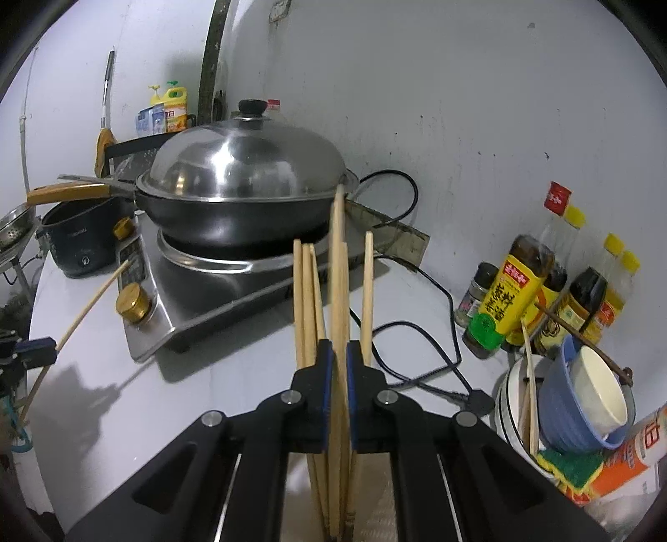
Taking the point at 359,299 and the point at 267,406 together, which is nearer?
the point at 267,406

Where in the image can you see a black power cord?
(415, 381)

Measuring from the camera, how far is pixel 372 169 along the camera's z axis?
48.5 centimetres

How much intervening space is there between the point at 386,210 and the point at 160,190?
1.332ft

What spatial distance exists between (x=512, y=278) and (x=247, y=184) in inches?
12.63

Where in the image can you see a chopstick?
(339,250)

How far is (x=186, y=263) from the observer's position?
0.267 m

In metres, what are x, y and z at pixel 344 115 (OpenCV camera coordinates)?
(0.015, -0.355, 0.475)

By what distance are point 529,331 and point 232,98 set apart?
43.10 inches

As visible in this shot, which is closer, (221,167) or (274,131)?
(221,167)

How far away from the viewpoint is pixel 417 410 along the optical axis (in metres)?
0.072

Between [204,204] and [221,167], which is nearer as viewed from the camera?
[204,204]

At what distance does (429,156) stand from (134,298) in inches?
18.90

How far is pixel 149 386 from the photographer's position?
21.2 centimetres

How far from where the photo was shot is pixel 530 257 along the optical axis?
24.0 centimetres

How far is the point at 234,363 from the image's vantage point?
0.269 m

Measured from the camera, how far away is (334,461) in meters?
0.097

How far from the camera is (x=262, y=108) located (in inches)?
11.25

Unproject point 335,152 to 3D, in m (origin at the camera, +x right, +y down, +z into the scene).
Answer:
(-0.002, -0.168, 0.312)
